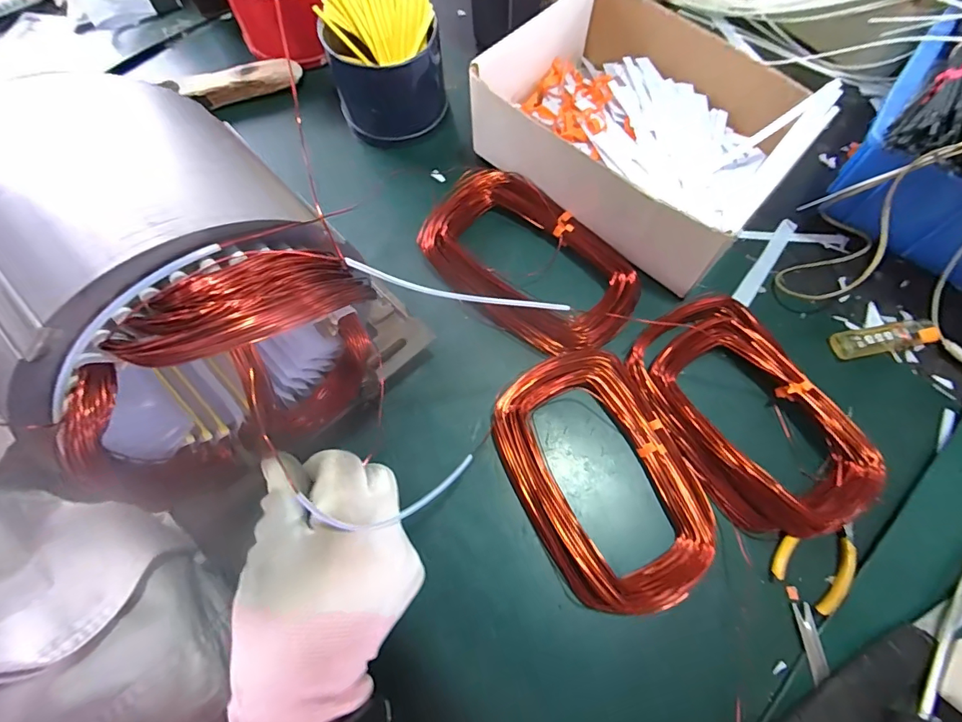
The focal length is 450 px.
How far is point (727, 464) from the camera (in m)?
0.312
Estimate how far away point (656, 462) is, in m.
0.307
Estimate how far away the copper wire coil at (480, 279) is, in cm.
37.3
